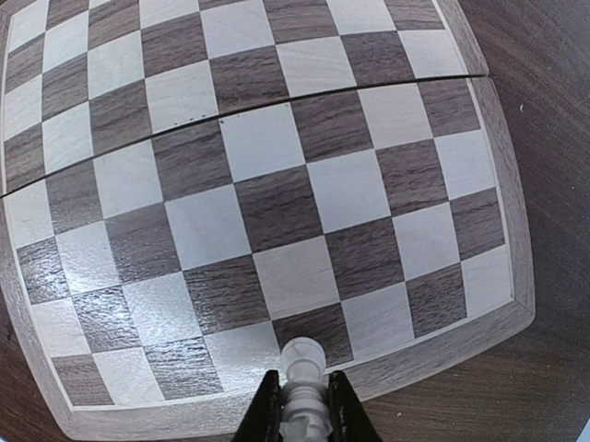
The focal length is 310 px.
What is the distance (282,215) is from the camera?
12.7 cm

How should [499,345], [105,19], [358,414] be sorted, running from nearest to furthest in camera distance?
1. [358,414]
2. [105,19]
3. [499,345]

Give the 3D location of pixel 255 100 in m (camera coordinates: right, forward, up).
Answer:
(-0.018, 0.125, 0.050)

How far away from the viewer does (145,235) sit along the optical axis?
4.78 inches

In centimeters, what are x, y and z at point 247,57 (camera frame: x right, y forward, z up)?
(-2.3, 12.5, 7.1)

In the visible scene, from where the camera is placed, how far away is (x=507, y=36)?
0.166 m

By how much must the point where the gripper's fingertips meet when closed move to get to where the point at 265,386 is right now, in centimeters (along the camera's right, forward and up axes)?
(-1.1, -1.3, 0.7)

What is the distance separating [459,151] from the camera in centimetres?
13.4

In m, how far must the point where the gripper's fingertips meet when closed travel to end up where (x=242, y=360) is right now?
0.044

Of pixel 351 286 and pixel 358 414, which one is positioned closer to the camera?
pixel 358 414

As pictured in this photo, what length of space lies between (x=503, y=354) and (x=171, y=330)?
203 millimetres

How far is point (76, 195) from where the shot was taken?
11.8cm

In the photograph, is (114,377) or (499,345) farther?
(499,345)

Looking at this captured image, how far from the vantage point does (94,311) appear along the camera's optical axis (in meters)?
0.119

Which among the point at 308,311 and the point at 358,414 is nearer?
the point at 358,414

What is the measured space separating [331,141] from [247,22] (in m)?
0.070

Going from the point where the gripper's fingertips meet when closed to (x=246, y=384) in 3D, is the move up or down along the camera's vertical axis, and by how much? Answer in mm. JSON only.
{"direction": "down", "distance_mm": 20}

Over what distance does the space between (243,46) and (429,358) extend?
0.562 feet

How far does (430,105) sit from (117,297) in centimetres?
16.8

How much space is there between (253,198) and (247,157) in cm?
1.7

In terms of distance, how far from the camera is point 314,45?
0.127 metres

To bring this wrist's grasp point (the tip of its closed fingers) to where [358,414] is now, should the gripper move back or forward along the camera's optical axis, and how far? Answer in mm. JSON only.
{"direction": "back", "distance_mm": 27}

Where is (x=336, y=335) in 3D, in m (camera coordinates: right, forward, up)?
(0.016, 0.130, -0.051)

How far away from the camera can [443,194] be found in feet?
0.438

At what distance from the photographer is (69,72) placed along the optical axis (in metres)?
0.116

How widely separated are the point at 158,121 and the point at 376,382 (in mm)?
155

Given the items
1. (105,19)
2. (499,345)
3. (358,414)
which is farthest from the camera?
(499,345)
